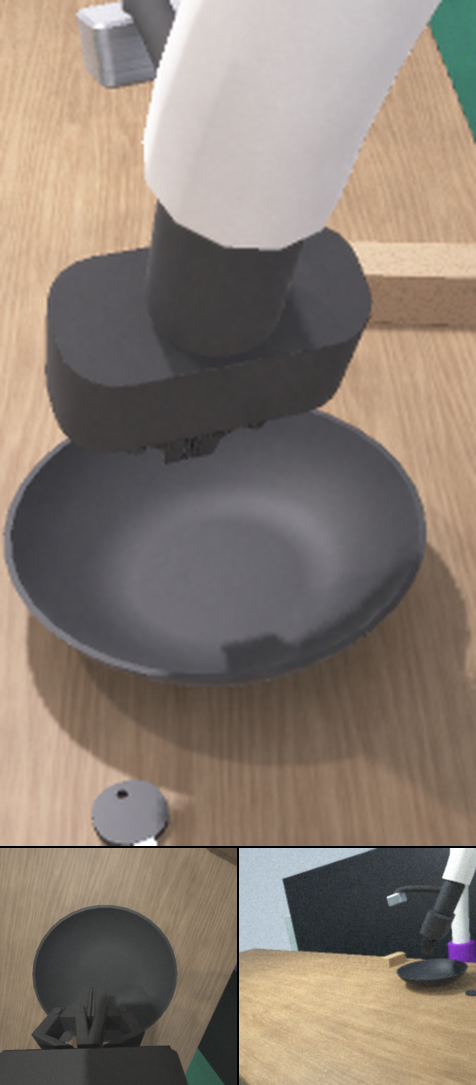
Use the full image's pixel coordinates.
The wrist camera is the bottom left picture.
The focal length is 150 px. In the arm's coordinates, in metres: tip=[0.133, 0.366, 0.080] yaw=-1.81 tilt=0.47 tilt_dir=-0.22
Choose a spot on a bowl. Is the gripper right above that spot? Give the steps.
Bowl: pixel (108, 960)
Where the gripper would land: (98, 967)
Offset right in the image ≈ 0.013 m
Offset up in the image ≈ 0.010 m
Image right, in the arm's axes = (cos(yaw), sin(yaw)) = (cos(-1.81), sin(-1.81)) = (-0.237, -0.972)
Image up, in the arm's axes = (-sin(yaw), cos(yaw)) = (0.972, -0.237)
Move = offset right × image right + offset up × image up = 0.013 × (-0.237, -0.972) + 0.010 × (0.972, -0.237) = (0.007, -0.015) m
Target = tip + move = (0.133, 0.366) + (0.007, -0.015) = (0.140, 0.351) m
Length of the move = √(0.007² + (-0.015)²) = 0.017 m
Lined up (within 0.02 m)? 0.017 < 0.02, so yes
